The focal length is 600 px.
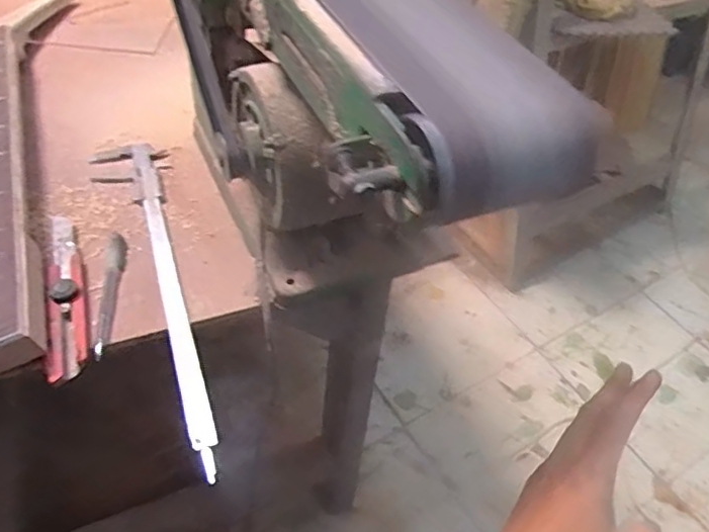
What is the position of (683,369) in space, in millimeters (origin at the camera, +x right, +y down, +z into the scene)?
(795, 251, 1407)

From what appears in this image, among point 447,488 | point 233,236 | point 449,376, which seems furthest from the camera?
point 449,376

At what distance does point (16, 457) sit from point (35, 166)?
648 millimetres

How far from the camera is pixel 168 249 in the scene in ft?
2.016

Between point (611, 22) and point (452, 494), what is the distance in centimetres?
100.8

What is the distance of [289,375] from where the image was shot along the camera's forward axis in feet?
4.336

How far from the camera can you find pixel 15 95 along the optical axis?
2.274ft

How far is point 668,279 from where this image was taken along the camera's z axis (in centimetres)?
162.2

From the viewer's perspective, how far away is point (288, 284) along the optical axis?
56.5 cm

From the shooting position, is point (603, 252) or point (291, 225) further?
point (603, 252)

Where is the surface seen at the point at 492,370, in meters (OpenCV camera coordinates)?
(0.322, 0.245, 1.393)

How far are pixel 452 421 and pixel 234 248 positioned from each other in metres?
0.837

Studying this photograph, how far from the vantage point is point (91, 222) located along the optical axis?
2.039 ft

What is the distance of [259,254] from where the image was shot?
0.581 metres

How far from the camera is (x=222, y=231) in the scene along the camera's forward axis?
0.628 m

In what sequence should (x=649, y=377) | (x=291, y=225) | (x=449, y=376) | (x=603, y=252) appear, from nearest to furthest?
(x=649, y=377) < (x=291, y=225) < (x=449, y=376) < (x=603, y=252)

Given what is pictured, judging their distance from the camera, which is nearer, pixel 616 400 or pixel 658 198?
pixel 616 400

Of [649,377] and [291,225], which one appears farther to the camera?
[291,225]

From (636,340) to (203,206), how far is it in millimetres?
1218

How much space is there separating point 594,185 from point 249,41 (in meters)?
1.261

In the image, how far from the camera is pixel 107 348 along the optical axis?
1.726ft

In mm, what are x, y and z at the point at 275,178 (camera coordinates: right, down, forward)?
(-64, -72, 501)

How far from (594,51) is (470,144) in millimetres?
1842
